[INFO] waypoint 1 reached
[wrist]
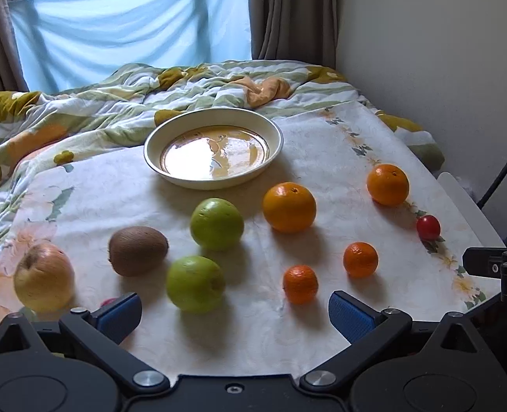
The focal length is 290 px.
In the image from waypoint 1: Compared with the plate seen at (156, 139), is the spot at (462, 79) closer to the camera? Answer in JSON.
{"answer": false}
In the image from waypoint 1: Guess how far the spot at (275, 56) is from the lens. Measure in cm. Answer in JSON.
{"answer_cm": 140.9}
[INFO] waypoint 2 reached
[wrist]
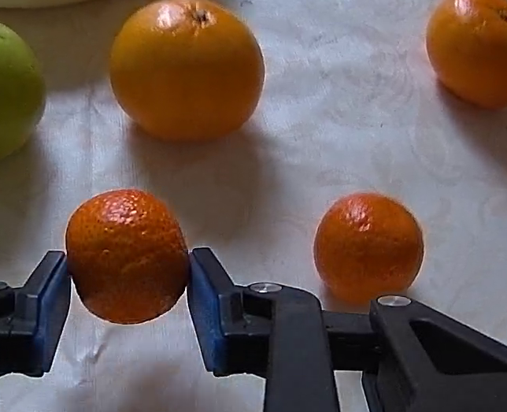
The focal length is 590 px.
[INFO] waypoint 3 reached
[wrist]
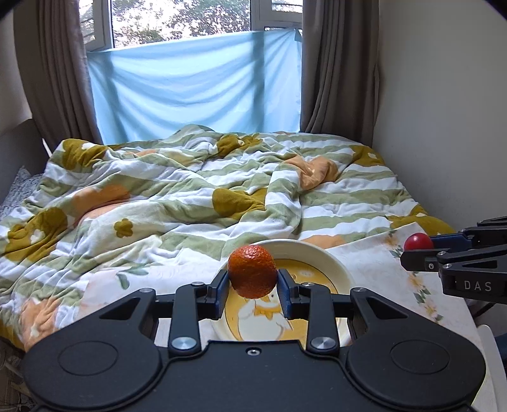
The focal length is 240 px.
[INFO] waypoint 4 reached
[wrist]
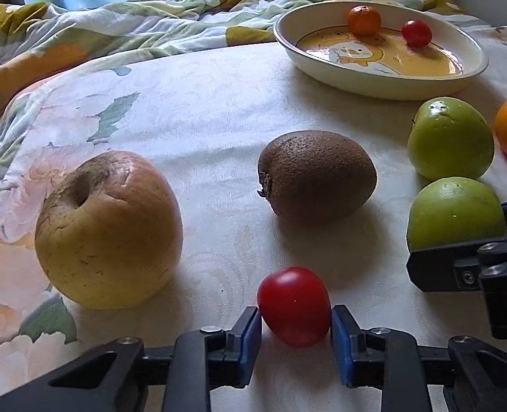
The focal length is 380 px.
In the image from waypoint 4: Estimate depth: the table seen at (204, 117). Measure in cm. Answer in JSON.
{"answer_cm": 27.6}
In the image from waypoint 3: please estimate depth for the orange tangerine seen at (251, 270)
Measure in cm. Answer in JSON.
{"answer_cm": 13.6}
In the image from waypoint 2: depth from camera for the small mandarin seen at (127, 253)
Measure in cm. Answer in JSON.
{"answer_cm": 13.4}
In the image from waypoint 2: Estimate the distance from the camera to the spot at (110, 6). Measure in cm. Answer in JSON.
{"answer_cm": 26.5}
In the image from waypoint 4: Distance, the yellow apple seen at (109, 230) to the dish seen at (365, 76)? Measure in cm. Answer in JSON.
{"answer_cm": 19.8}
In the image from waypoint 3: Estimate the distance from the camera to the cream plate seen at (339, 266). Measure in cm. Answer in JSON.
{"answer_cm": 31.5}
